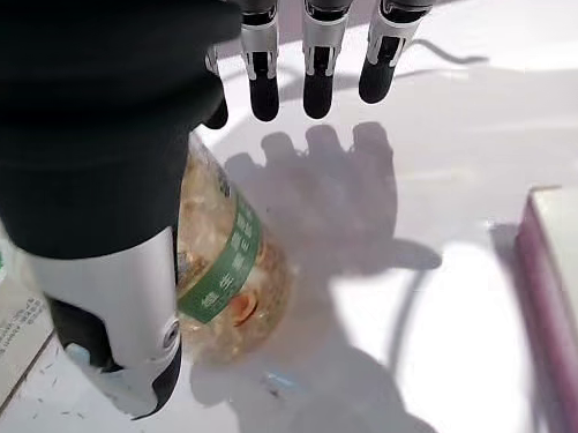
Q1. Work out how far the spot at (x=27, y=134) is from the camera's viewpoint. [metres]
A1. 0.049m.

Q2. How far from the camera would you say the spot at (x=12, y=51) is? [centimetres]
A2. 4.3cm.

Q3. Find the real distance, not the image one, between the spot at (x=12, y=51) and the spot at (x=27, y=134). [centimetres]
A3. 1.1cm.

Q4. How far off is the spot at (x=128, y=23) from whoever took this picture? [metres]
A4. 0.045m.

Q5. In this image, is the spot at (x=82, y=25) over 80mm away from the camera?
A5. Nope.

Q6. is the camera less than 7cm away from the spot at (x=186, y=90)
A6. Yep.

